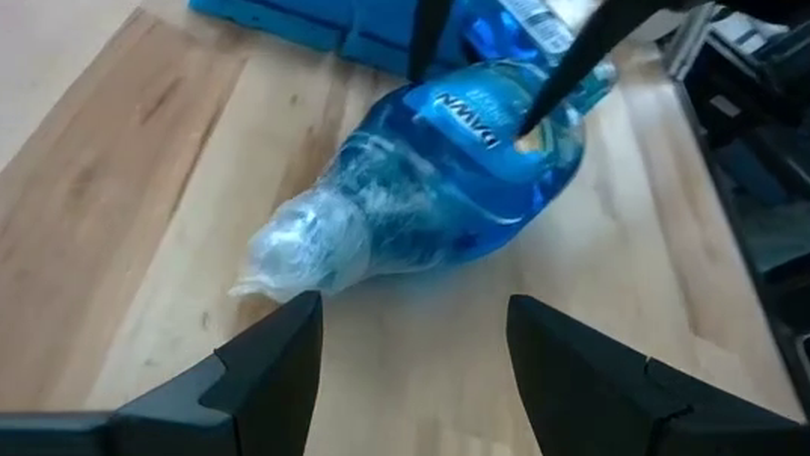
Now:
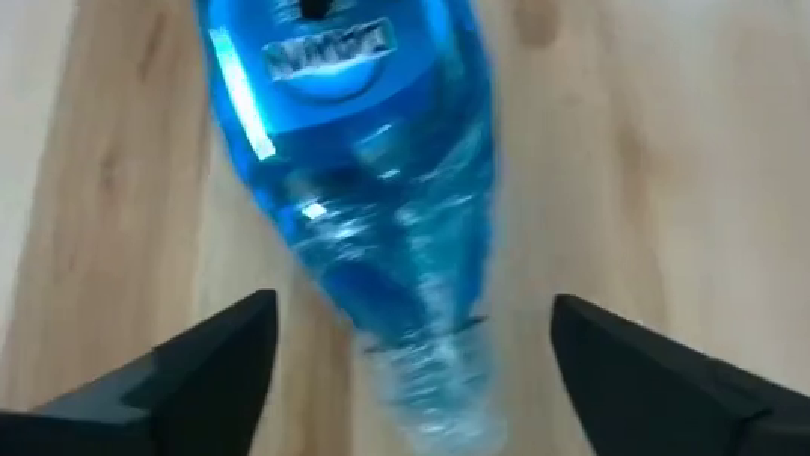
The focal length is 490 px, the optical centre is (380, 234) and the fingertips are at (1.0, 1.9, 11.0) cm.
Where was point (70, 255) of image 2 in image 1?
[9, 247]
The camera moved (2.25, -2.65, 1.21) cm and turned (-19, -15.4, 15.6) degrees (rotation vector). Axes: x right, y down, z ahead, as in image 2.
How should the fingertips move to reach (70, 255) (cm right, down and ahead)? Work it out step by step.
In image 1: (9, 247)
Lens distortion: small
With the camera's turn undone = (9, 247) rotated by (19, 15.4, -15.6) degrees = (174, 164)
Disparity in x = 174 − 70 = 104 px
Pixels from centre = 174 − 380 = -206 px
Depth = (focal length × move right − pixels from centre × move ahead) ÷ disparity = (490 × 2.25 − (-206) × 1.21) ÷ 104 = (1102.5 − (-249.26)) ÷ 104 = 1351.76 ÷ 104 = 13.0 cm
Right of the camera = (x − centre x) × depth ÷ focal length = (70 − 380) × 13.0 ÷ 490 = -8.2 cm
Down from the camera = (y − centre y) × depth ÷ focal length = (255 − 234) × 13.0 ÷ 490 = 0.6 cm
Offset = (right, down, depth) − fingertips = (-8.2, 0.6, 13.0) − (1.0, 1.9, 11.0) = (-9.2, -1.3, 2.0) cm
Is that point where the fingertips would close? no
